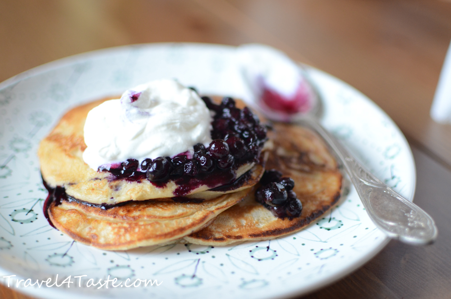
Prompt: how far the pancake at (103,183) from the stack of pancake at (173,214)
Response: 1.6 inches

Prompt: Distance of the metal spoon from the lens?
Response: 10.1 inches

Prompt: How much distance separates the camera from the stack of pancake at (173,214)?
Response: 9.9 inches

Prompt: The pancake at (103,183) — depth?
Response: 10.1 inches

